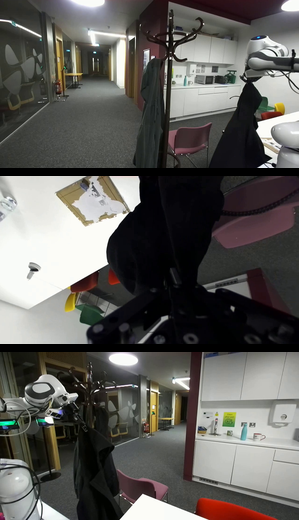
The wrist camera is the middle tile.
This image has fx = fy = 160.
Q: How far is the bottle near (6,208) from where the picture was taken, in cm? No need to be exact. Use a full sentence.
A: The bottle near (6,208) lies at roughly 81 centimeters from the camera.
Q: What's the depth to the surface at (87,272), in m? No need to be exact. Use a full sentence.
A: Along the camera's viewing axis, the surface at (87,272) is 1.31 meters out.
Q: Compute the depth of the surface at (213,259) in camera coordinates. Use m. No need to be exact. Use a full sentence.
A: The surface at (213,259) sits 2.04 meters from the camera.
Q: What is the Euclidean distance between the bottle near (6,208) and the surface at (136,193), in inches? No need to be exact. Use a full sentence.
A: The vector from the bottle near (6,208) to the surface at (136,193) has a length of 27 inches.
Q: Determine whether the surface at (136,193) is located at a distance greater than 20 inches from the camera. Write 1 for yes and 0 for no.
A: 1
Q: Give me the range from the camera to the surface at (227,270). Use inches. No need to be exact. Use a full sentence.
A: The estimated depth of the surface at (227,270) from the camera is 86 inches.
